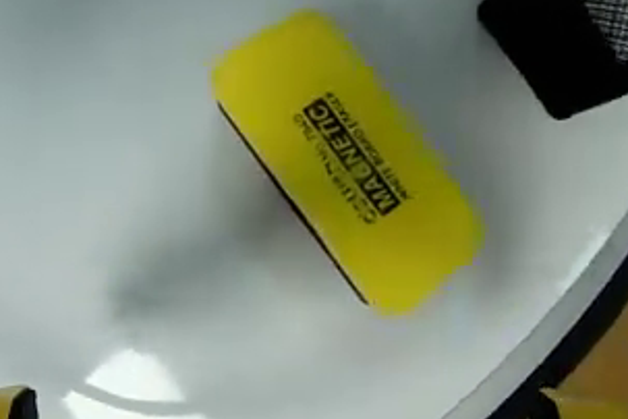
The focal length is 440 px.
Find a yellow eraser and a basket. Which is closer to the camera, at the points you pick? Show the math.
Yellow eraser: at (299, 94), depth ≈ 14.5 cm
Basket: at (620, 3), depth ≈ 11.2 cm
Compare the depths: 11.2 < 14.5
Closer to the camera: basket
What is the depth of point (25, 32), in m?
0.17
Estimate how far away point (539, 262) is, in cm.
17.7
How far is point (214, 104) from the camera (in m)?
0.17
